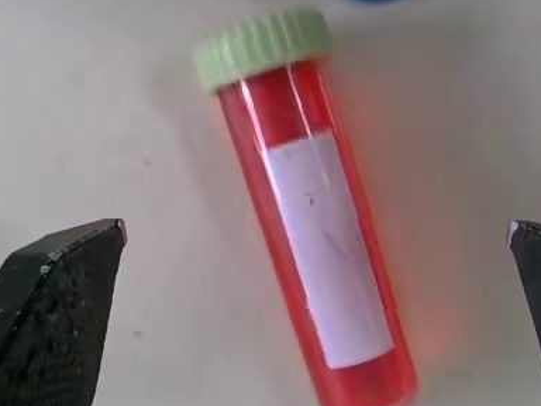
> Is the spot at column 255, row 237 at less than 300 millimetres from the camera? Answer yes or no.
Yes
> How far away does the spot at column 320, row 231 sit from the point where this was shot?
About 13.6 centimetres
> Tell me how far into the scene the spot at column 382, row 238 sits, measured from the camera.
About 15.9 centimetres
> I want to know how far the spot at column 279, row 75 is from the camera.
About 13.3 centimetres
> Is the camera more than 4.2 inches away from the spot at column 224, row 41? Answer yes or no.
Yes
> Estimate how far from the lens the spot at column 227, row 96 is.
About 13.8 centimetres
